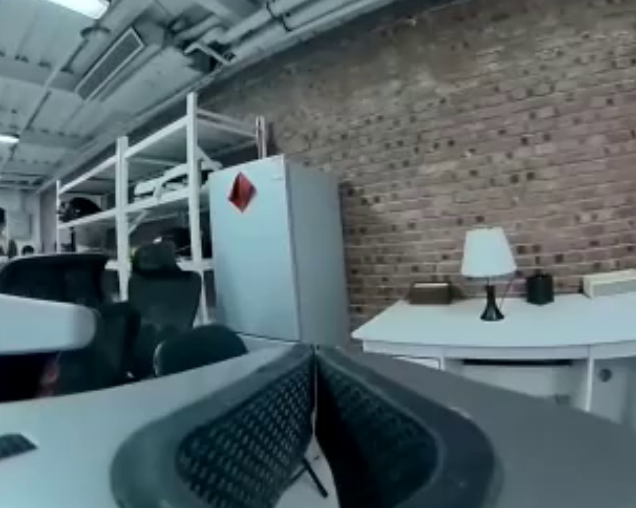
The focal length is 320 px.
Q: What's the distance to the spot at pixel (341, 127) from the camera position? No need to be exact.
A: 75 in
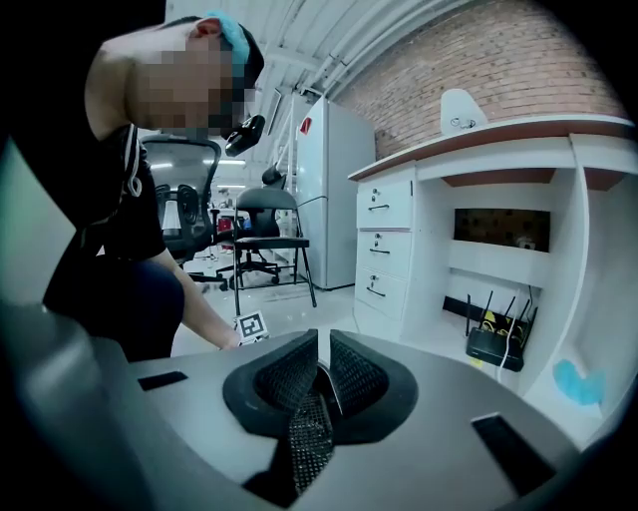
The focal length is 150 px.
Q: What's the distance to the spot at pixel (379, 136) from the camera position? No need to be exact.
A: 46 in
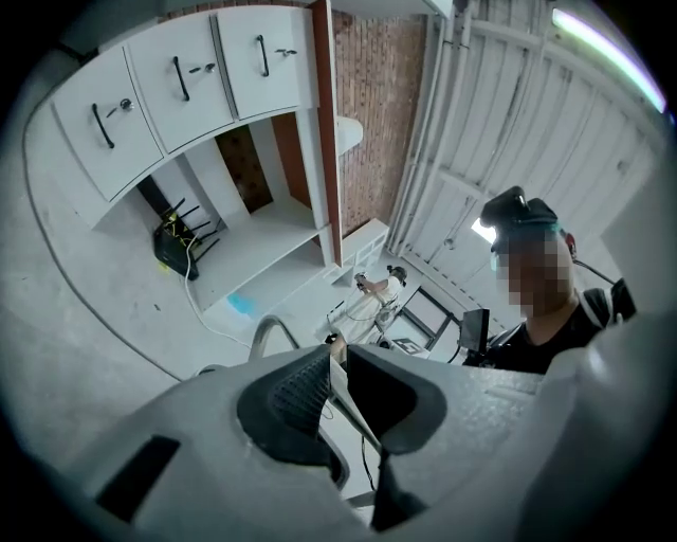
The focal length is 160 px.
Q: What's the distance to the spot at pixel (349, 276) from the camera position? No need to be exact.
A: 100 in
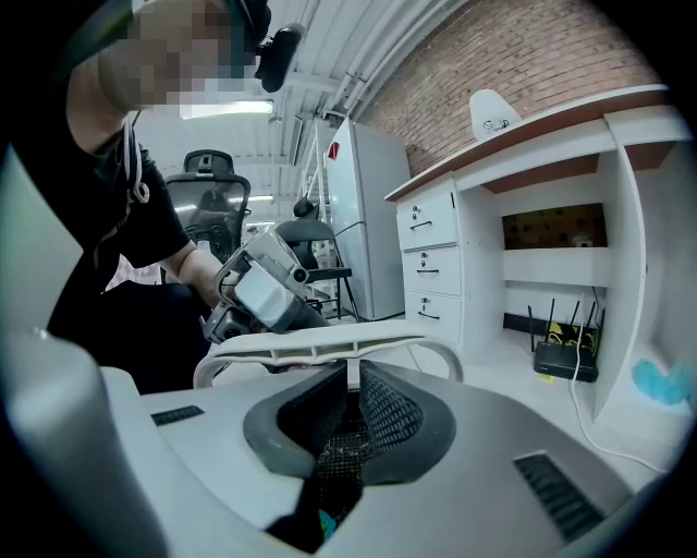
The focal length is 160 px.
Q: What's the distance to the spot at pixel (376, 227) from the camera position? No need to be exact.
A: 42 in
